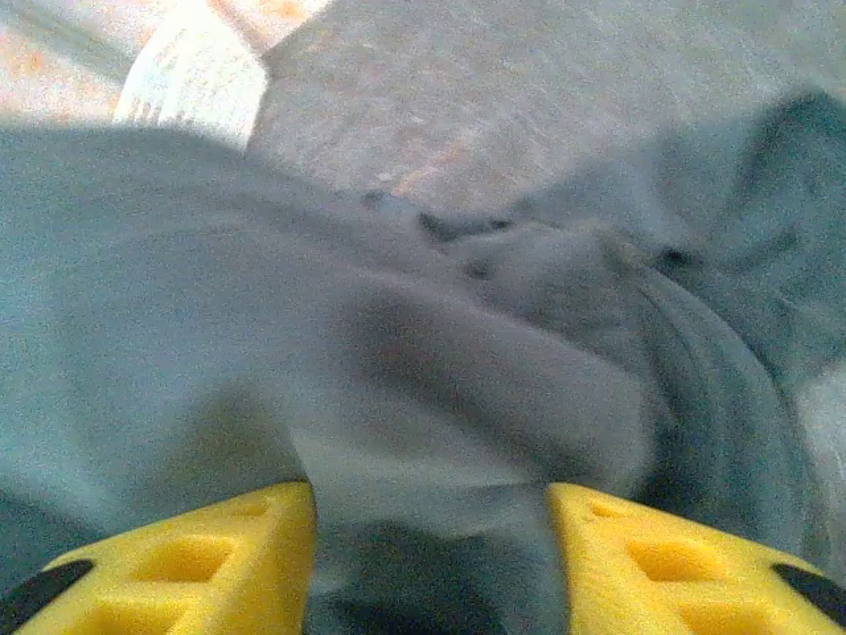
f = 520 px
(1) What 3D move, in the hand's own frame, puts the fingertips on the cloth @ (x=228, y=327)?
Solution: The arm brings its fingertips to the cloth @ (x=228, y=327) by translating the gripper 3.4cm left, 3.3cm up and 0.7cm forward.
